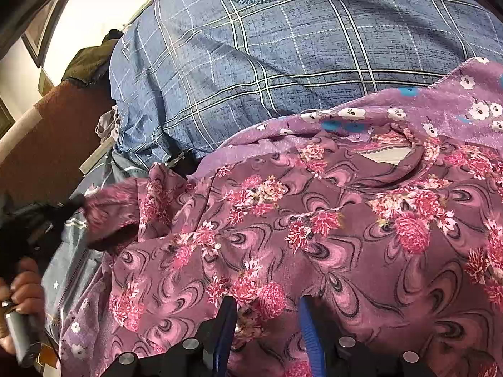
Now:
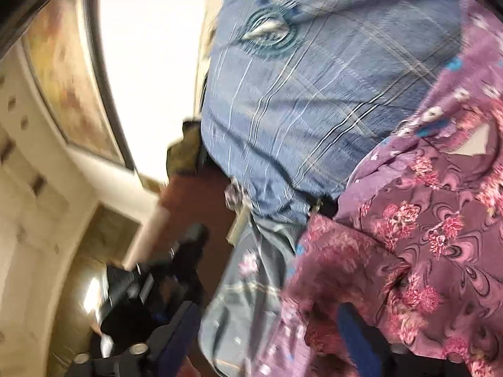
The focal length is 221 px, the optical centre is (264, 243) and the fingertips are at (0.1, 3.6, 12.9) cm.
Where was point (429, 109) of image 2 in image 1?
[351, 108]
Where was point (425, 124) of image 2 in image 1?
[337, 118]
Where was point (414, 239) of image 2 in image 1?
[267, 219]
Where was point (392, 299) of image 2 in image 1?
[217, 282]
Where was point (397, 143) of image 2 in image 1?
[293, 122]
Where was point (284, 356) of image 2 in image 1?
[95, 315]
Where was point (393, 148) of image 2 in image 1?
[286, 126]
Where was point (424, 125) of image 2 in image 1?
[335, 119]
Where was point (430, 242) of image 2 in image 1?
[288, 230]
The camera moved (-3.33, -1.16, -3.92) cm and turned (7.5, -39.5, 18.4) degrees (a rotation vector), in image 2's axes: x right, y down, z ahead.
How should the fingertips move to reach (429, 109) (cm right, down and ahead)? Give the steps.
Match in image 1: (351, 108)
Lens distortion: too large to triangulate
Depth ≈ 16.3 cm
Right of the camera ≈ 19.0 cm
Down from the camera ≈ -15.4 cm
From the fingertips = (right, down, depth) − fingertips = (19.0, -15.4, 16.3) − (0.1, 3.6, 12.9) = (18.9, -19.0, 3.4) cm
Between the fingers? no
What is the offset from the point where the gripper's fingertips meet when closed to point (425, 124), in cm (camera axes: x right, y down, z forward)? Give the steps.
Match in image 1: (337, 118)
Lens distortion: too large to triangulate
Depth ≈ 17.8 cm
Right of the camera ≈ 18.8 cm
Down from the camera ≈ -14.0 cm
From the fingertips = (right, down, depth) − fingertips = (18.8, -14.0, 17.8) − (0.1, 3.6, 12.9) = (18.7, -17.6, 4.9) cm
Between the fingers? no
